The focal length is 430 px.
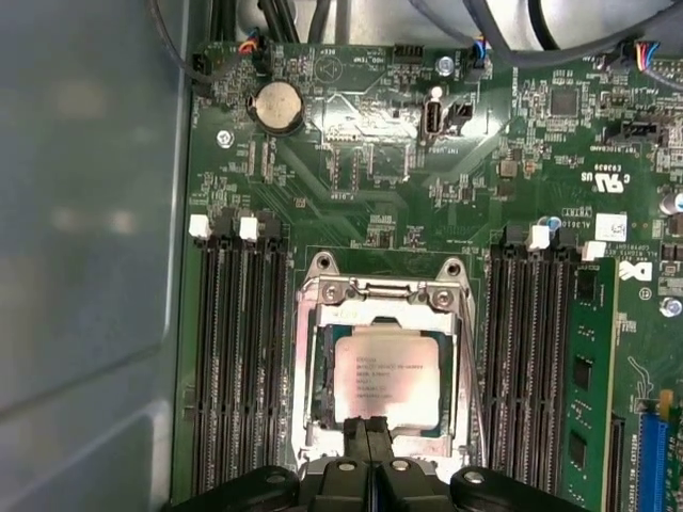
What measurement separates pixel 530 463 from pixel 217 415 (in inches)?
5.36

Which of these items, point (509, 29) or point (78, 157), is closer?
point (78, 157)

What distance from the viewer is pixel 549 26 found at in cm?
19.3

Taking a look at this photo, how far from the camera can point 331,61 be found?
0.185m

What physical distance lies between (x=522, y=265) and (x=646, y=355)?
6.7 cm

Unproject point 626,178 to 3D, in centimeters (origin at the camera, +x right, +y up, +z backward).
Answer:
(12.3, 3.5, -17.9)

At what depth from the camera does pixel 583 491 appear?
0.159 meters

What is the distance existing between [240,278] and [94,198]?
69mm

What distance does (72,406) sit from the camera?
12.2 centimetres

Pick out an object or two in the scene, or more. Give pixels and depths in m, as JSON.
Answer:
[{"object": "cpu", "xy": [386, 376], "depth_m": 0.175}, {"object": "motherboard", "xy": [374, 181], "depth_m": 0.184}]

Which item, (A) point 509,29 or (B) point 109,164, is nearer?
(B) point 109,164

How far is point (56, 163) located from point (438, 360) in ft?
0.486

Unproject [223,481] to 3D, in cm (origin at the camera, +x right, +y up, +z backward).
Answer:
(-5.0, -9.6, -18.3)

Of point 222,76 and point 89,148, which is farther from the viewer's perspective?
point 222,76

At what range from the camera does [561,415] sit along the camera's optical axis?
17.5 cm

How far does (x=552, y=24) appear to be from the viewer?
7.62 inches

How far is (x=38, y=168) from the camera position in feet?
0.344

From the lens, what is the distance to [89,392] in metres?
0.129
